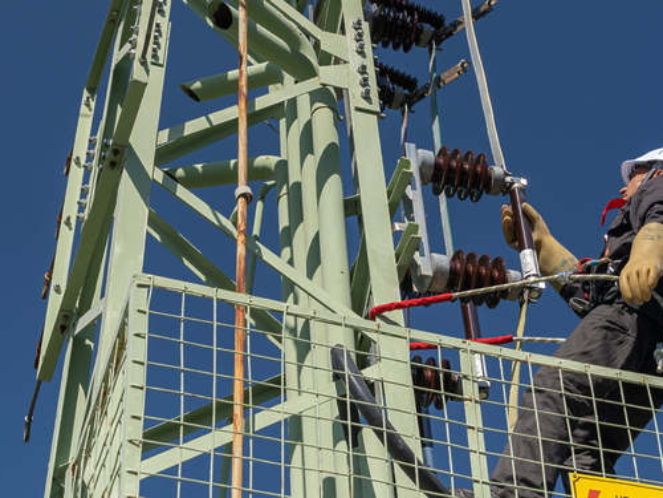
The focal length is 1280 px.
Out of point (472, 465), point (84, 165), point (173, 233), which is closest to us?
point (472, 465)

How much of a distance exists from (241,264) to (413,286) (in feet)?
6.75

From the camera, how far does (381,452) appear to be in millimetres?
6172

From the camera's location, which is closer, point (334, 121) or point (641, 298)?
point (641, 298)

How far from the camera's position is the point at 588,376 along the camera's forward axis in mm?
5573

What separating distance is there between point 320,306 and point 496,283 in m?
1.66

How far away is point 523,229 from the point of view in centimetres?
752

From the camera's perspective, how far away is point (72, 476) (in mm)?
5963

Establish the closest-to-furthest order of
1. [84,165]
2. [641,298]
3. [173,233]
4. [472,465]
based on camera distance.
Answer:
[472,465] < [641,298] < [173,233] < [84,165]

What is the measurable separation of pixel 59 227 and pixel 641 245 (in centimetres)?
425

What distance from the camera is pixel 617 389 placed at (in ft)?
19.1

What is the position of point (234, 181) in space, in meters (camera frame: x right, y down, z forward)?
(-0.59, -0.41, 7.82)

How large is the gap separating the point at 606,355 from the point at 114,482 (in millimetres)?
2573

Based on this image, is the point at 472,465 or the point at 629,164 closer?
the point at 472,465

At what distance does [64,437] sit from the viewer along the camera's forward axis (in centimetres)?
729

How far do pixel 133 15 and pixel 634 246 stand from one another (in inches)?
141

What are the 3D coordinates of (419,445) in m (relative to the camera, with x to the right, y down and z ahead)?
(0.38, 0.86, 5.57)

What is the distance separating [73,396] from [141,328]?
3.18m

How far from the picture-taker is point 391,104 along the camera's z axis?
9.85 meters

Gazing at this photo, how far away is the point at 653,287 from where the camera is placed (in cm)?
569

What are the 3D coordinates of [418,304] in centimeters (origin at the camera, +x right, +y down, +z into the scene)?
(40, 26, 585)

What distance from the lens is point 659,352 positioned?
590cm
